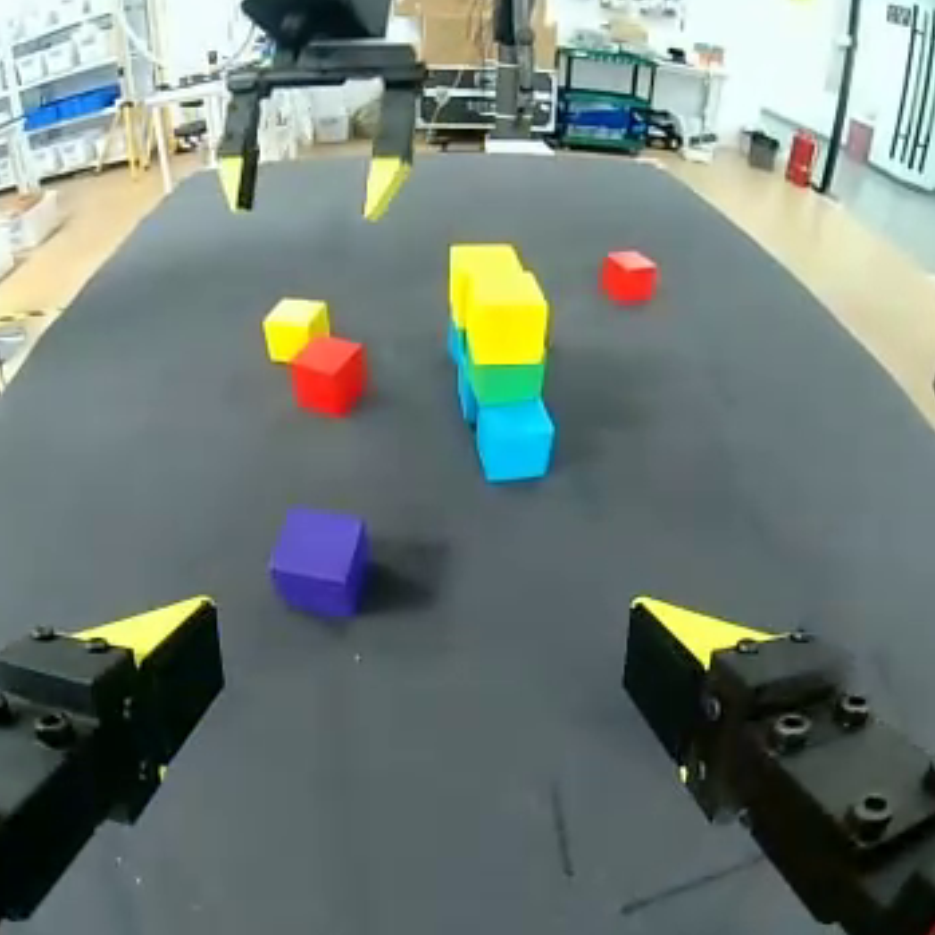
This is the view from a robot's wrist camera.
**Is the blue cube located at <518, 429> narrow enough for the jaws at an opening of 19 mm?**
no

**Is the purple cube located at <322, 547> sitting left or right of the yellow cube located at <507, 301> in the photo?**
left

**From the camera's view, to reach the red cube located at <328, 373>, which way must the blue cube located at <518, 429> travel horizontally?**
left

**Tell me if the red cube located at <328, 373> is up or down from the purple cube located at <322, 547> in this photo.**
up

**Is the red cube located at <328, 373> narrow enough for fingers limited to a 20 mm opening?**
no

**Moving the yellow cube located at <507, 301> toward the purple cube located at <322, 547>: up or down, as seen in the picture?**
down

